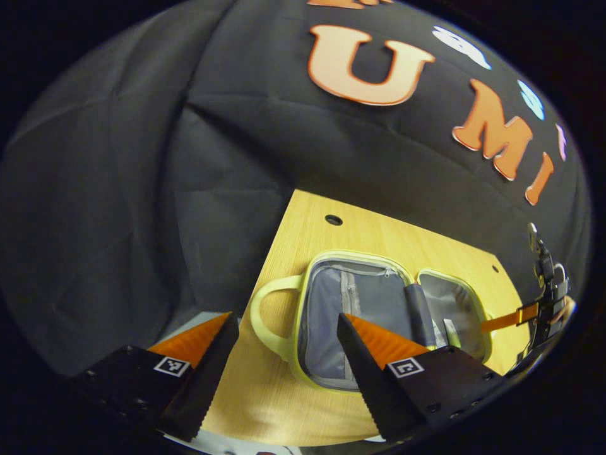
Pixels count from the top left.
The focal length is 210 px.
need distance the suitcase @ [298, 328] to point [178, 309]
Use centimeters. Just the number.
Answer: 93.3
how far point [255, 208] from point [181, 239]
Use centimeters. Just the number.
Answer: 33.7
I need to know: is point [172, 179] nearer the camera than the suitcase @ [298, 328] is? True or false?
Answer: false
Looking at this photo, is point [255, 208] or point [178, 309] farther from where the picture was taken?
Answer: point [178, 309]
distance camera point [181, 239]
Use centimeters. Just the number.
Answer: 69.2
